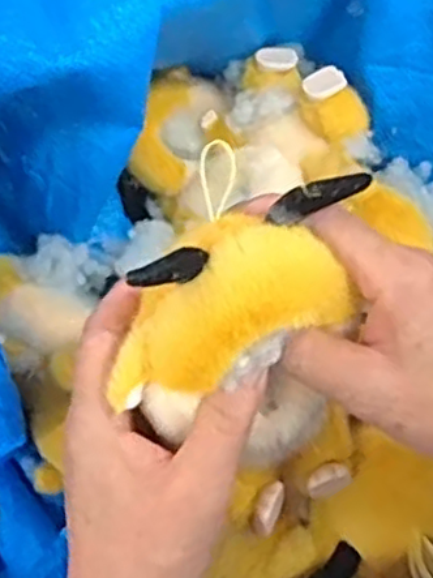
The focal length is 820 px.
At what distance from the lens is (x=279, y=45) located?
50.6cm

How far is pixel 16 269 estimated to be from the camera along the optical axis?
47.1cm

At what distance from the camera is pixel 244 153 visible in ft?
1.624

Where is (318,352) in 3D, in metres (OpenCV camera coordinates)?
(0.037, 0.023, 0.301)

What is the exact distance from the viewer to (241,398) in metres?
0.291

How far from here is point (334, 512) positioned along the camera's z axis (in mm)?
389

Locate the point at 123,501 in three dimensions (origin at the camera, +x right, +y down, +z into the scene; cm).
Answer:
(-3.1, 7.1, 28.9)

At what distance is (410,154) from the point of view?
0.541 meters

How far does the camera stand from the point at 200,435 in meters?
0.289

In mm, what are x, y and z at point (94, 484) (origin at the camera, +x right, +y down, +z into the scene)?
(-42, 66, 293)

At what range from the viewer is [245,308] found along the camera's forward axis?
27.7 centimetres

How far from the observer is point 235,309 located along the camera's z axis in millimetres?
276

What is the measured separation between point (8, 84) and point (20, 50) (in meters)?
0.017

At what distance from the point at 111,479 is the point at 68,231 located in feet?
0.732

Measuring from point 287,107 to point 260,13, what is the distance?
60 mm
